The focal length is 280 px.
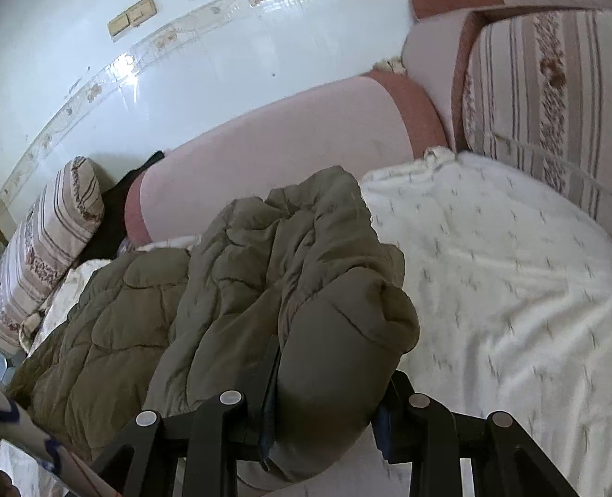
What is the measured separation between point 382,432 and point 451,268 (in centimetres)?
28.5

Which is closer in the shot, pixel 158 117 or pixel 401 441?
pixel 401 441

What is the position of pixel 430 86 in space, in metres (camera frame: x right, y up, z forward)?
(0.293, 0.401, 0.562)

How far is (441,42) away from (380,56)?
0.812ft

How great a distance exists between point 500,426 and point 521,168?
516 millimetres

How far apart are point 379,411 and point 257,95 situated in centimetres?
86.2

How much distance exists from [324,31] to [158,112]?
554 millimetres

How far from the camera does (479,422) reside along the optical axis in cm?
5.9

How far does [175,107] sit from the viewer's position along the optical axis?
2.410ft

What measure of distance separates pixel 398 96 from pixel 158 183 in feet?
1.94

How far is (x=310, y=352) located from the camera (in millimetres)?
83

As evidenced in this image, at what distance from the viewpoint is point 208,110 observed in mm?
755

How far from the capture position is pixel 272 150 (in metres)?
0.57

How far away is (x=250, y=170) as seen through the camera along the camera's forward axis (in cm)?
57.1

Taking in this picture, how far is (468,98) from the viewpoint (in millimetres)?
475

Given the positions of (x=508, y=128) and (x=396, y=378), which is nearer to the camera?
(x=396, y=378)

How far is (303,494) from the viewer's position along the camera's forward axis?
0.14 metres

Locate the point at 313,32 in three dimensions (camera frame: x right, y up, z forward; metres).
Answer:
(0.012, 0.635, 0.653)

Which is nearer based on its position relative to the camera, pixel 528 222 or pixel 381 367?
pixel 381 367

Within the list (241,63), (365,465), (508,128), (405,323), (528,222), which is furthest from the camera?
(241,63)

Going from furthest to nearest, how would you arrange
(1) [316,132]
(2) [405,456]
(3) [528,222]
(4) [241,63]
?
(4) [241,63] > (1) [316,132] > (3) [528,222] > (2) [405,456]

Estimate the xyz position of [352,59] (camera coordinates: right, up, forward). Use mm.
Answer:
(128, 570, 704)

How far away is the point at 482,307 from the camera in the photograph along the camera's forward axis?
0.817 ft
